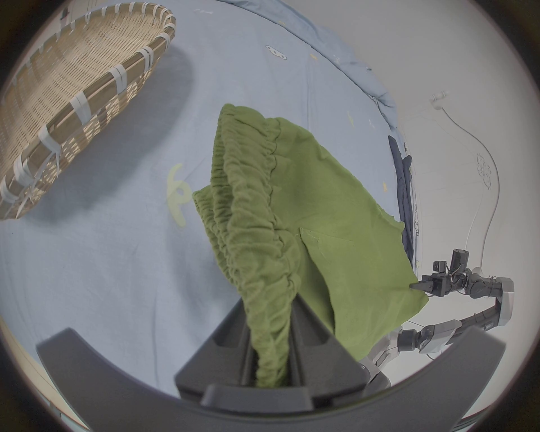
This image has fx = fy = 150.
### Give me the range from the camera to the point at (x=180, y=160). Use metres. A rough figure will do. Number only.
0.12

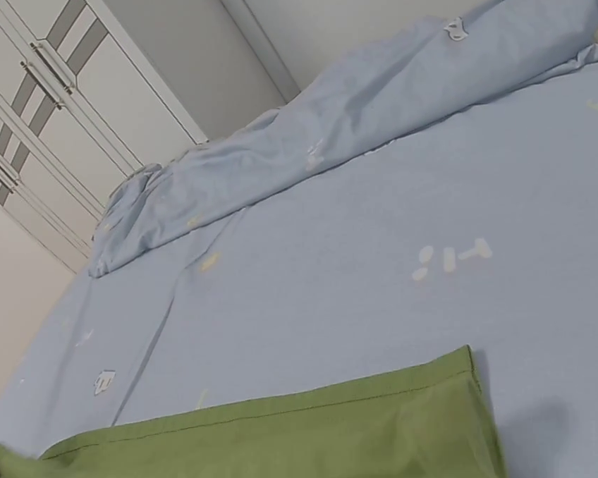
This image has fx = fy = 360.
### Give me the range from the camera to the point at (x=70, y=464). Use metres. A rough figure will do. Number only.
0.30

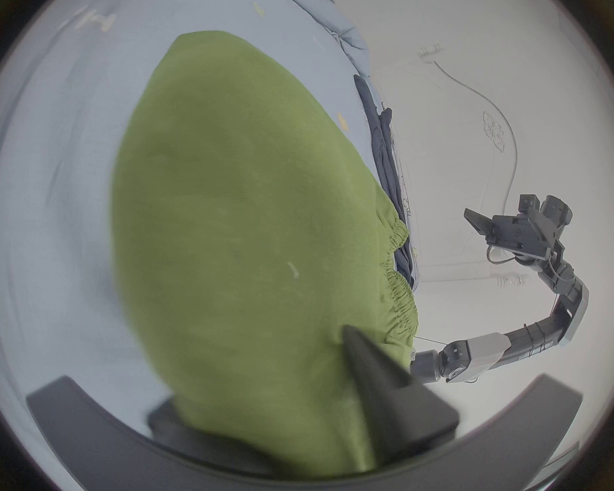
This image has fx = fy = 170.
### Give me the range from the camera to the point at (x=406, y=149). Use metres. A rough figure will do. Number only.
0.75

